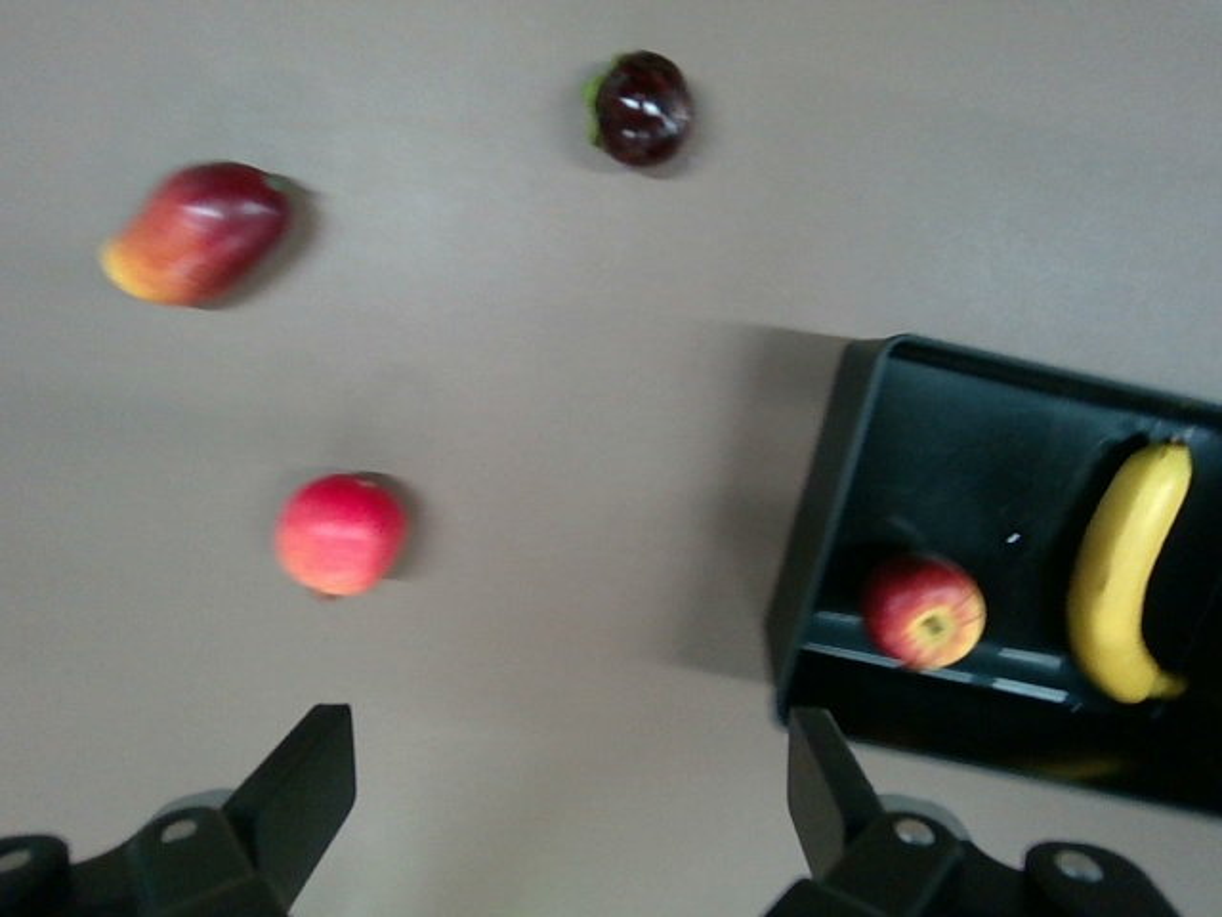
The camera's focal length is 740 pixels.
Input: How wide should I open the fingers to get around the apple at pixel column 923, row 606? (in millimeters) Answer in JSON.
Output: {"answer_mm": 77}
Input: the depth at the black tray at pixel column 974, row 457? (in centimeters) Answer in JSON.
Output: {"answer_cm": 50.3}
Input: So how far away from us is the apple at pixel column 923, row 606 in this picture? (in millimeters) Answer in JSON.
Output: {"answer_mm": 459}
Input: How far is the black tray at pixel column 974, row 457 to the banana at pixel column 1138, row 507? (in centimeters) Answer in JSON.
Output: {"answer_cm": 10.1}
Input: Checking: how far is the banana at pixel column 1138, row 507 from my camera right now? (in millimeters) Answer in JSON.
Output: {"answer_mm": 470}
